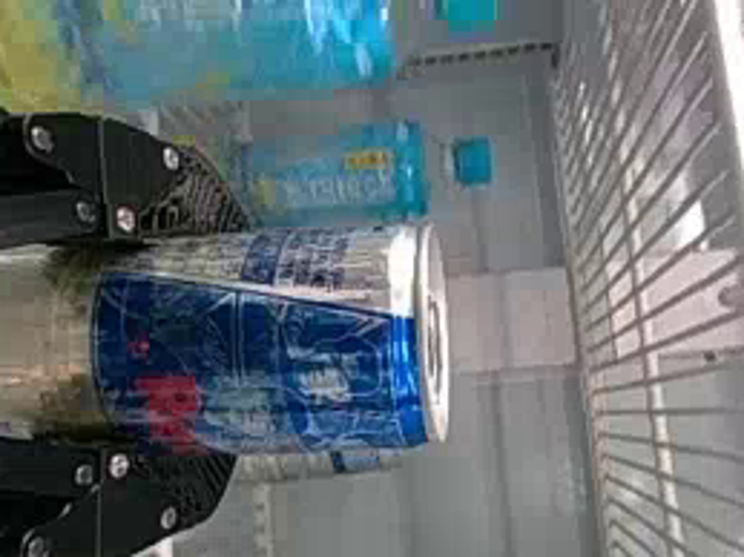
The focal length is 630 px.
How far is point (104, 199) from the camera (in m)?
0.13
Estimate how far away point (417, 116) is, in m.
0.57
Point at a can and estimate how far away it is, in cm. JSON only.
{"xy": [231, 343], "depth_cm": 12.4}
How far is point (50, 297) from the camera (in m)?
0.13
